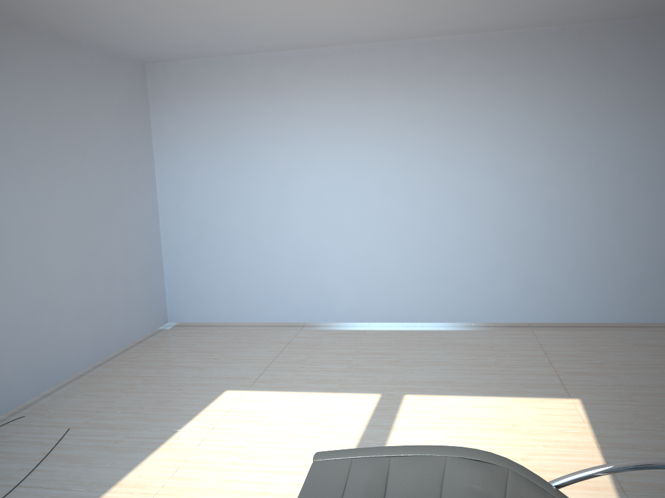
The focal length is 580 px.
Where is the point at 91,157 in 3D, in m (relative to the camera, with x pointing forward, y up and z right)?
(5.25, 0.84, -2.20)

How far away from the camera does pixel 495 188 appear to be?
577 cm

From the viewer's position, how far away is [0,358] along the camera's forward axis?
13.5 ft

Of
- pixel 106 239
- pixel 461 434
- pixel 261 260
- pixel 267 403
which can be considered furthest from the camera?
pixel 261 260

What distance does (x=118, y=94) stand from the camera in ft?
18.8

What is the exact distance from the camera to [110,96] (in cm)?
558

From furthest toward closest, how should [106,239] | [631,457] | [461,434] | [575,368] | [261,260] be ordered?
[261,260]
[106,239]
[575,368]
[461,434]
[631,457]

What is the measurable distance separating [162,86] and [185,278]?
6.98ft

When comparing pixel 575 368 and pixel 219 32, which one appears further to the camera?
pixel 219 32

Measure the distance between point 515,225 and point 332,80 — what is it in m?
2.38

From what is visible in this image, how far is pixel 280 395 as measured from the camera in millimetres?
4343

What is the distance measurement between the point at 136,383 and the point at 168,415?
83 cm

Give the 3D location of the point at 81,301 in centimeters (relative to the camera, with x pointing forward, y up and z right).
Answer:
(506, -46, -220)

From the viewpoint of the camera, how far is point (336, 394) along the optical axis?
431 centimetres

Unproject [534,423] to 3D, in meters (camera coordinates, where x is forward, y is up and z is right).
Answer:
(3.68, -1.11, 1.29)

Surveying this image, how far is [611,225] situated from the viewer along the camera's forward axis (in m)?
5.61

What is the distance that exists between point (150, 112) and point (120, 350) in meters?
2.59

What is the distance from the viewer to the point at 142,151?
6.15 meters

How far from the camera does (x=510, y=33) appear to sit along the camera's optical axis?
5552mm

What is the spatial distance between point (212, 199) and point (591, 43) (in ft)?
13.5

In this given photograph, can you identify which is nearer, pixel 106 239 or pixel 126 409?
pixel 126 409

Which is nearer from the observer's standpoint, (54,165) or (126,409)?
(126,409)

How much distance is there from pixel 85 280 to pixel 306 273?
222 cm
